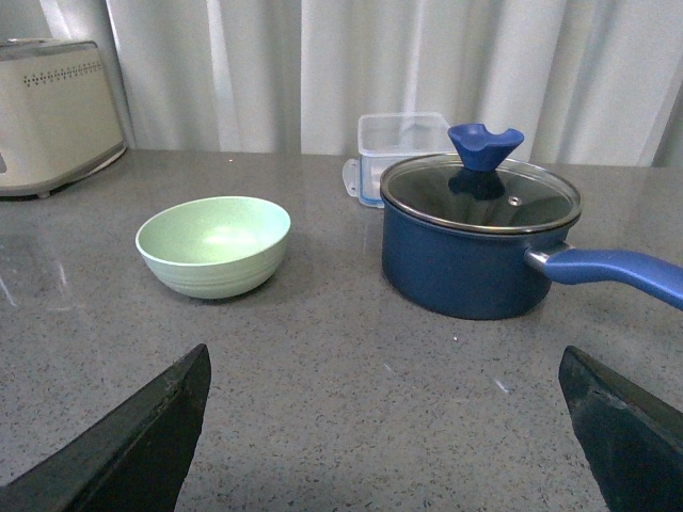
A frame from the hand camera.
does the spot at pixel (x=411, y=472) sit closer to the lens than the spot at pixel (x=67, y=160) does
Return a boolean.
true
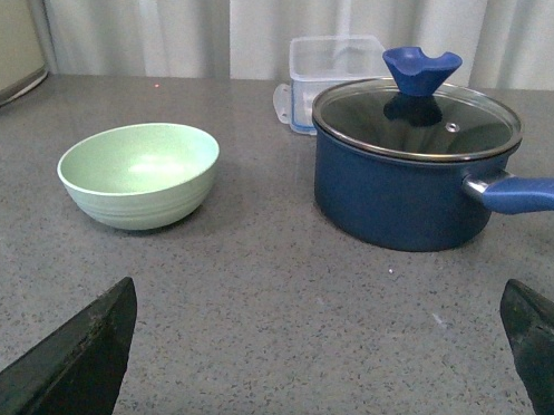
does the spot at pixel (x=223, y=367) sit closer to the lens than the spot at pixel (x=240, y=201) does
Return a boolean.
true
